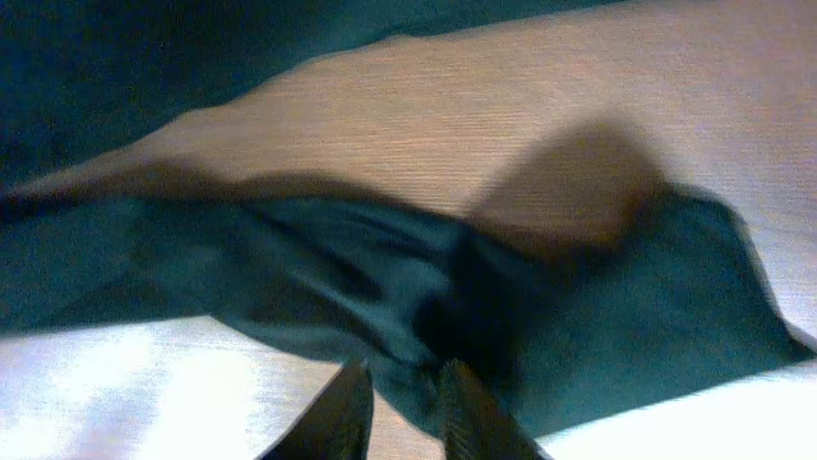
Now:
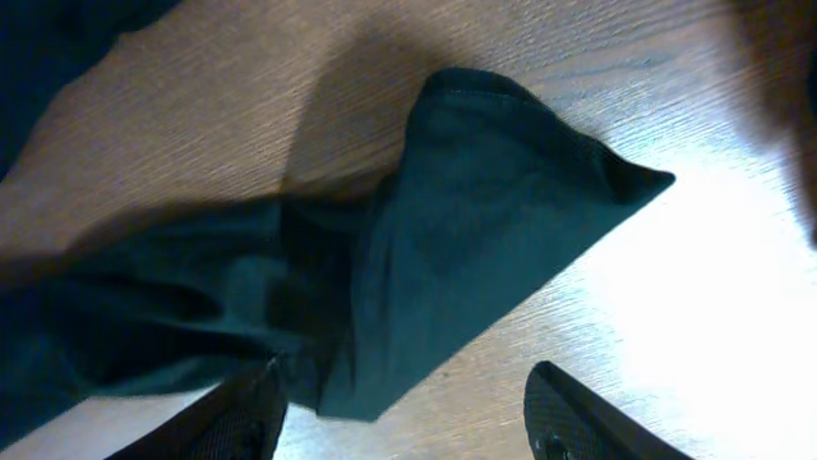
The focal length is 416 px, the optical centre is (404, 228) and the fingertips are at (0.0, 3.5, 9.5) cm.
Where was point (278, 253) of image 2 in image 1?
[444, 270]
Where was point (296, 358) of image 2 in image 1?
[415, 369]
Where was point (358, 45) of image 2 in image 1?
[584, 125]
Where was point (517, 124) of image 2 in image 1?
[735, 257]
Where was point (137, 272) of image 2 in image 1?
[307, 231]
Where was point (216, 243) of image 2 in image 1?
[390, 236]
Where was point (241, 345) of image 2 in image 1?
[375, 336]
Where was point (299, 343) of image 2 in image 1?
[421, 355]
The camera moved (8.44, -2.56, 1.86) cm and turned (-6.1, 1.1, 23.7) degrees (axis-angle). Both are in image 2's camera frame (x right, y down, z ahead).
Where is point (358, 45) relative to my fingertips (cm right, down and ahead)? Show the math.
Match in image 1: (584, 125)
Lens distortion: small
With the camera's turn undone = (584, 125) rotated by (6.1, -1.1, -23.7) degrees = (515, 13)
Disparity in x = 515 - 358 = 157 px
Pixels from centre = 515 - 404 = 111 px
Depth = (focal length * move right - pixels from centre * move ahead) / disparity = (416 * 8.44 - 111 * 1.86) / 157 = (3511.04 - 206.46) / 157 = 3304.58 / 157 = 21.0 cm
Right of the camera = (x - centre x) * depth / focal length = (358 - 404) * 21.0 / 416 = -2.3 cm
Down from the camera = (y - centre y) * depth / focal length = (45 - 228) * 21.0 / 416 = -9.2 cm
From the fingertips = (right, down, depth) - fingertips = (-2.3, -9.2, 21.0) - (0.0, 3.5, 9.5) = (-2.3, -12.7, 11.5) cm
Would closing now pinch that exact spot? no
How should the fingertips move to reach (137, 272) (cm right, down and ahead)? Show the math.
Match in image 1: (307, 231)
Lens distortion: small
With the camera's turn undone = (307, 231) rotated by (6.1, -1.1, -23.7) degrees = (299, 228)
Disparity in x = 299 - 137 = 162 px
Pixels from centre = 299 - 404 = -105 px
Depth = (focal length * move right - pixels from centre * move ahead) / disparity = (416 * 8.44 - (-105) * 1.86) / 162 = (3511.04 - (-195.3)) / 162 = 3706.34 / 162 = 22.9 cm
Right of the camera ≈ -14.9 cm
Down from the camera ≈ 2.5 cm
From the fingertips = (right, down, depth) - fingertips = (-14.9, 2.5, 22.9) - (0.0, 3.5, 9.5) = (-14.9, -1.0, 13.4) cm
Would closing now pinch that exact spot? no
